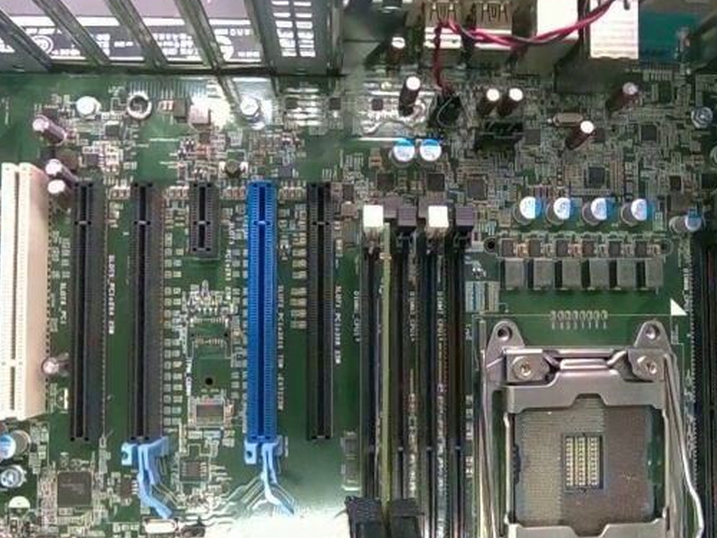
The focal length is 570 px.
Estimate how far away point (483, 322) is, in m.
0.205
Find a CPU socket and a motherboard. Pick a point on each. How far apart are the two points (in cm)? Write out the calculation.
CPU socket: pixel (584, 479), depth ≈ 20.4 cm
Motherboard: pixel (297, 296), depth ≈ 20.4 cm
Difference in the image plane ≈ 12.3 cm
Depth difference = 20.4 - 20.4 = 0.0 cm
Total distance = √(difference in the image plane² + depth difference²) = √(12.3² + 0.0²) = 12.3 cm
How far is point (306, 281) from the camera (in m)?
0.204
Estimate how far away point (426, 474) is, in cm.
20.2
